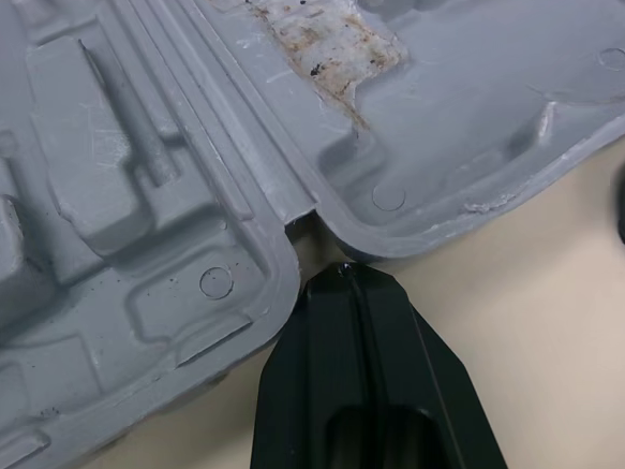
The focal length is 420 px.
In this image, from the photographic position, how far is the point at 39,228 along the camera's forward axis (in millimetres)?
104

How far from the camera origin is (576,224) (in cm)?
11.6

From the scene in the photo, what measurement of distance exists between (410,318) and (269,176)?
41 mm

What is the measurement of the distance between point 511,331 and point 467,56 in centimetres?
7.8

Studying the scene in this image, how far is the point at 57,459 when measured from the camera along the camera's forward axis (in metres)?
0.069

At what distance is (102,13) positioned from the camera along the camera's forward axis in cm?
12.3

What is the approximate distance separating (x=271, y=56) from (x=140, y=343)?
0.077 metres

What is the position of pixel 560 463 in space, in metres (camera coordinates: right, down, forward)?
(0.056, 0.052, 0.094)

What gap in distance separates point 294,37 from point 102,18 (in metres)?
0.057

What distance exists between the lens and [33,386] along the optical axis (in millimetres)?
91

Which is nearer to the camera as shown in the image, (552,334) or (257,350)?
(257,350)

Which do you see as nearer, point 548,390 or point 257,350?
point 257,350

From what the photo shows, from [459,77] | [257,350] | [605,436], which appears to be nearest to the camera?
[257,350]

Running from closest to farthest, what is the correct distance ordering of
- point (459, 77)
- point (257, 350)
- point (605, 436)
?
1. point (257, 350)
2. point (605, 436)
3. point (459, 77)

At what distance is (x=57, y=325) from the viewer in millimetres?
97

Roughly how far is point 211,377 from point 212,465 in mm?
27

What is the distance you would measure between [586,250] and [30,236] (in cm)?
14.3

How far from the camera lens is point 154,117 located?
0.347 feet

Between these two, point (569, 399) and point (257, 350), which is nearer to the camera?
point (257, 350)

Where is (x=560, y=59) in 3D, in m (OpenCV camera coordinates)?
(0.071, -0.050, 0.120)

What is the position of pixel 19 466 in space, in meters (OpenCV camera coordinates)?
(-0.050, 0.039, 0.069)

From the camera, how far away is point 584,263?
0.113 meters

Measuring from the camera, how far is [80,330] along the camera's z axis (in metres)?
0.097
